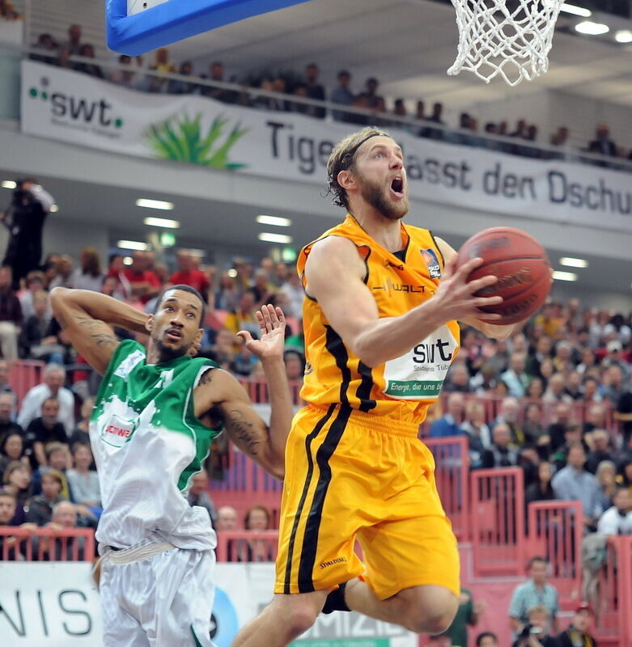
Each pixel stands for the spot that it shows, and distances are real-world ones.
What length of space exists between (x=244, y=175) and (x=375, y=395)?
16.4 m

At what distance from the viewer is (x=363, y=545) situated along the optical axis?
17.3 ft

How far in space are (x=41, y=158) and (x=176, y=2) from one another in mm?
13394

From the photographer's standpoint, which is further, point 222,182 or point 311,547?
point 222,182

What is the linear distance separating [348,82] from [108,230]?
5.45 m

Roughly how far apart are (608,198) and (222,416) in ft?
66.8

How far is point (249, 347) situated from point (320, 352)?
0.51 meters

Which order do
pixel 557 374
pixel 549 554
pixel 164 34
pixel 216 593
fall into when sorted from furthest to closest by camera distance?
pixel 557 374 > pixel 549 554 > pixel 216 593 > pixel 164 34

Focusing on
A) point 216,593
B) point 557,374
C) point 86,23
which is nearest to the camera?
point 216,593

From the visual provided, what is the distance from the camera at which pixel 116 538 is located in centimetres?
572

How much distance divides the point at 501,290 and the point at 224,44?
71.2 ft

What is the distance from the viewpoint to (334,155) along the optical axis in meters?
5.44

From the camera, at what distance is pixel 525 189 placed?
23.8 metres

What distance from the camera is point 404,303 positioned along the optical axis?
5.21 metres

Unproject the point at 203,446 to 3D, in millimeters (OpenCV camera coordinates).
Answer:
(-522, 569, 5789)

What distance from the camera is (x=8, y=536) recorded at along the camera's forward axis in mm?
9938

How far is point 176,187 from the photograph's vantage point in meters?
20.6

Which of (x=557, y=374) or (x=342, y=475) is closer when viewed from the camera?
(x=342, y=475)

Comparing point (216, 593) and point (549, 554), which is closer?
point (216, 593)

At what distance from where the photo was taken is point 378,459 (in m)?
5.12

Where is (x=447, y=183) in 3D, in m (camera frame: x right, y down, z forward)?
(2.41, -2.57, 22.84)

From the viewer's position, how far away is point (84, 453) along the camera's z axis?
11430 mm

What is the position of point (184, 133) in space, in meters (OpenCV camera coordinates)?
(-2.14, -3.09, 20.22)
